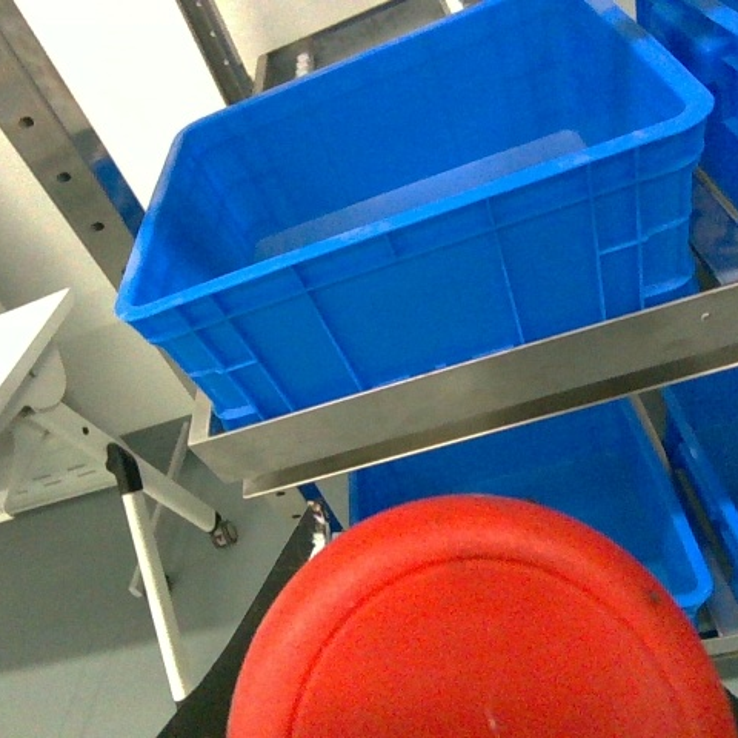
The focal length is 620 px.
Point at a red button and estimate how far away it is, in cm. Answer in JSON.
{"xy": [477, 631], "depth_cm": 7.4}
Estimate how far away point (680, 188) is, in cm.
40.2
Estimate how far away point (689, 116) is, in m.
0.367
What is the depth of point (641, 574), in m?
0.080
